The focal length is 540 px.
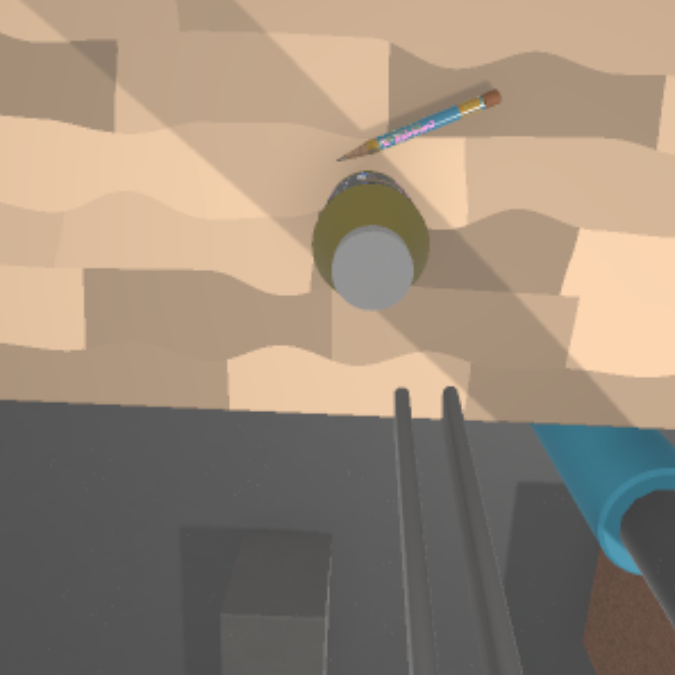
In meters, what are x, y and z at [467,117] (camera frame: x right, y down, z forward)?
(0.080, -0.137, 0.316)

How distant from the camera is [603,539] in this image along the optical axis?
399 millimetres

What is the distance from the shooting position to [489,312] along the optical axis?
361mm

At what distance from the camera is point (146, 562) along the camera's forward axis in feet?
4.975

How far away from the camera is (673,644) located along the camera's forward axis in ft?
3.666

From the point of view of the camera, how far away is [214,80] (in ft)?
1.037

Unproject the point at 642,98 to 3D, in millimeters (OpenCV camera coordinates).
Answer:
(186, -147, 307)

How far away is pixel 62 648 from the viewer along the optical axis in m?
1.630

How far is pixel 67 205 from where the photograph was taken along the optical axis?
349 mm

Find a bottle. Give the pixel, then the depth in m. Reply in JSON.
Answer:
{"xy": [371, 253], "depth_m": 0.194}

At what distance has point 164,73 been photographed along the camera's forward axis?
31.6 centimetres

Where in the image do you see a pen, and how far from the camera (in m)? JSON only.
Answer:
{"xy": [426, 123], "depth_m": 0.311}
